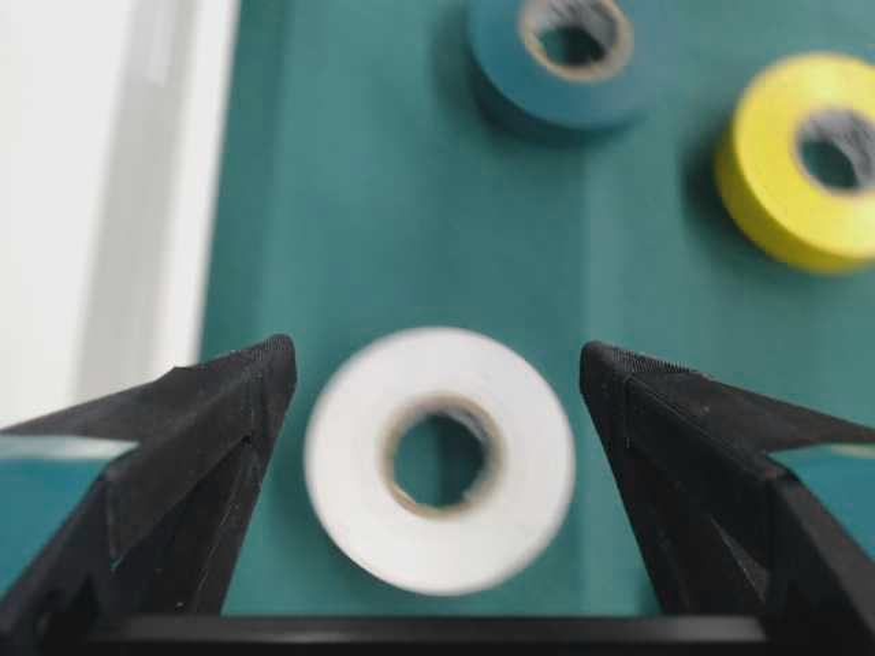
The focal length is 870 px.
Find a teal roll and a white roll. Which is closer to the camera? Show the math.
Teal roll: pixel (548, 92), depth ≈ 28.7 cm
White roll: pixel (462, 547), depth ≈ 24.2 cm
Depths: 24.2 < 28.7
Answer: white roll
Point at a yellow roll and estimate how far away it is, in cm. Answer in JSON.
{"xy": [815, 226], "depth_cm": 28.1}
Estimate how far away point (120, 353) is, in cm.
26.0
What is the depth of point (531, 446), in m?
0.252
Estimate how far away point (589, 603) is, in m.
0.260
